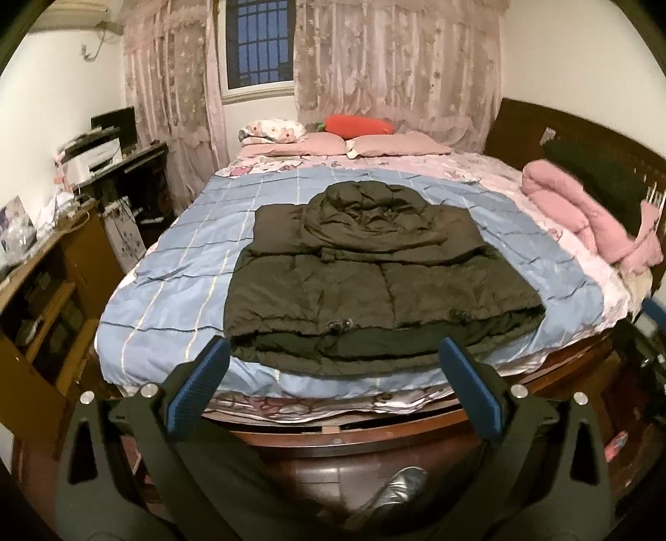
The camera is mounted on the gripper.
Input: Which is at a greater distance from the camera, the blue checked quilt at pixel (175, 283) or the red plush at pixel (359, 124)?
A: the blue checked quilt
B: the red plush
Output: B
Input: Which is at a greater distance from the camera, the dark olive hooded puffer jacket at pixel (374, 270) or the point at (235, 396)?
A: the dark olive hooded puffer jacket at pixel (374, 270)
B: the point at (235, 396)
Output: A
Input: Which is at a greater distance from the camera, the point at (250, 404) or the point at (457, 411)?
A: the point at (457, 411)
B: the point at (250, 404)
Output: A
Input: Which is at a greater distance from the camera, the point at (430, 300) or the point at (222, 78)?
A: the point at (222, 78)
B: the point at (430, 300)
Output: A
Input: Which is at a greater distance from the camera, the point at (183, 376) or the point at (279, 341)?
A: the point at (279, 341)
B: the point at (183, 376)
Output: A
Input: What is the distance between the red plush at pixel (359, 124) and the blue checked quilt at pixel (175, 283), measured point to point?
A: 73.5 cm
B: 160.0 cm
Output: B
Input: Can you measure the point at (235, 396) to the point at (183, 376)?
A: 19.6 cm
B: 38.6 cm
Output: B
